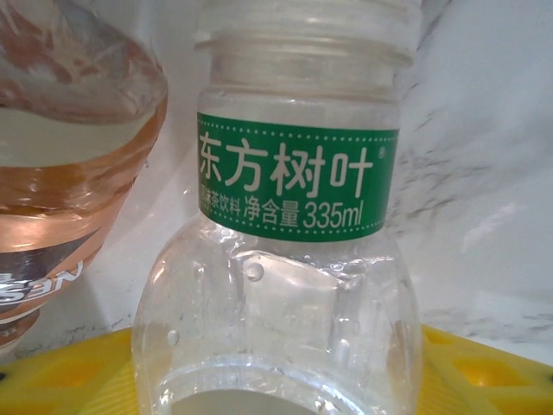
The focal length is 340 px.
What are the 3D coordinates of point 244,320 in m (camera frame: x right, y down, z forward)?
(-0.007, 0.024, 0.075)

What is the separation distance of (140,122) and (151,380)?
0.061 meters

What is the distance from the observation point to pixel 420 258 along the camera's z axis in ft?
0.353

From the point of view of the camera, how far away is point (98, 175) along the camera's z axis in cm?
8.0

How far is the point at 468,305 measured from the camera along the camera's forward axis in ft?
0.357

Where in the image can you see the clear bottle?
[276, 285]

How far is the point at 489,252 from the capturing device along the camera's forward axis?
0.101 metres

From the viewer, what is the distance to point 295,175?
0.234 feet

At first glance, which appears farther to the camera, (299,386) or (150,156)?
(150,156)

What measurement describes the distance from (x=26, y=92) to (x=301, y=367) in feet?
0.254

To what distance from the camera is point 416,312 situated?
113 mm

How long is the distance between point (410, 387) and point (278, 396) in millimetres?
31

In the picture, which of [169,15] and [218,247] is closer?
[218,247]

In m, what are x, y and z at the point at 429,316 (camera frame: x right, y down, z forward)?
(0.051, 0.036, 0.113)

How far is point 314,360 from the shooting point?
0.242 ft

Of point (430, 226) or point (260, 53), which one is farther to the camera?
point (430, 226)

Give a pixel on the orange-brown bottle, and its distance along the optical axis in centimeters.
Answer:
(70, 155), 7.1 centimeters

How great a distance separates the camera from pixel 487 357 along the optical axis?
0.070 metres

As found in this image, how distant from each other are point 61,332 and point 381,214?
174 mm
